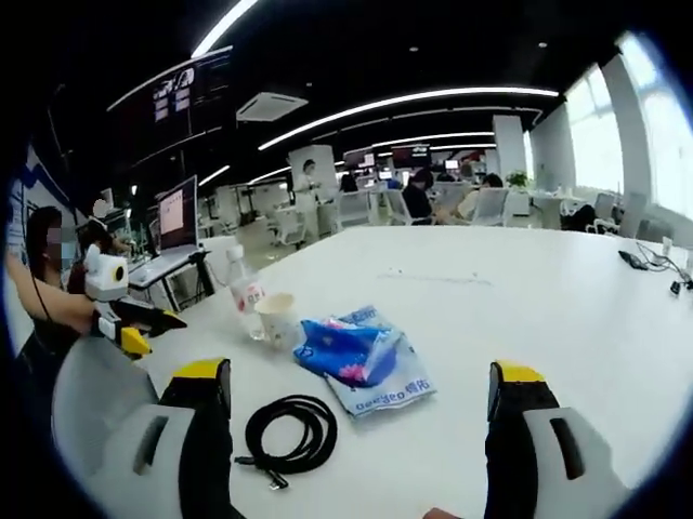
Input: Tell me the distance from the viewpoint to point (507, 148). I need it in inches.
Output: 161.2in
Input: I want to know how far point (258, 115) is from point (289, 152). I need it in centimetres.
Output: 215.3cm
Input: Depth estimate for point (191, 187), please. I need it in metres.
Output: 0.574m
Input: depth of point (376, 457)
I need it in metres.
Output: 0.166m
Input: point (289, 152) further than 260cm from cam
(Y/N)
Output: Y
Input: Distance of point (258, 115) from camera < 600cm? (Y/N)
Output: Y
